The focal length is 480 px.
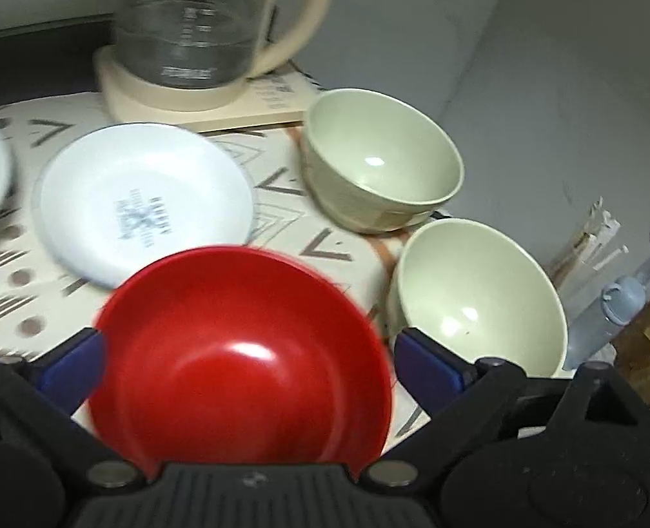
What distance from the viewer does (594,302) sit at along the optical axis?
0.693m

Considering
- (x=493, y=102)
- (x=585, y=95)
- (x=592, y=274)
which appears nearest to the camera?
(x=592, y=274)

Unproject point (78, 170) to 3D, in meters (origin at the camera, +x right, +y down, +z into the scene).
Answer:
(-0.202, -0.075, 0.354)

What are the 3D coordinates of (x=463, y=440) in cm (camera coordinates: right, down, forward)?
(2.4, 2.9, 7.4)

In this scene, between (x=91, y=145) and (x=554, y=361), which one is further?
(x=91, y=145)

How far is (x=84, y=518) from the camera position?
1.90 inches

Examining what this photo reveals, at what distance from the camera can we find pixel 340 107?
442mm

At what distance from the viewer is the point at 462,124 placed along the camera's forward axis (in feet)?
3.408

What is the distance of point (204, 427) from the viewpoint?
0.920ft

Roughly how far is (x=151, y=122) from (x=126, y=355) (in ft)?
0.747

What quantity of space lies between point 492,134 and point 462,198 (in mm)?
177

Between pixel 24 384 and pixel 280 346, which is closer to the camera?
pixel 24 384

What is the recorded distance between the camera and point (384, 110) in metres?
0.458

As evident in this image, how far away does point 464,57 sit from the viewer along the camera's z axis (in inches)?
37.42

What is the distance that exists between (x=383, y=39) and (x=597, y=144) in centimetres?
45.4

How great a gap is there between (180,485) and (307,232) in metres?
0.362

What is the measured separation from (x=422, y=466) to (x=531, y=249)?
102.3cm

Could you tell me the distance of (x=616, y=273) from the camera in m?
0.676

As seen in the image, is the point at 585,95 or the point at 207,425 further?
the point at 585,95

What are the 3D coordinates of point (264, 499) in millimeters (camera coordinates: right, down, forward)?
(-7, 31, 57)

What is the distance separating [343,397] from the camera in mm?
298

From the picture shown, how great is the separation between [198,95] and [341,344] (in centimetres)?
26.4

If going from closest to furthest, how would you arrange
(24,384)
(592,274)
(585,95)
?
(24,384), (592,274), (585,95)
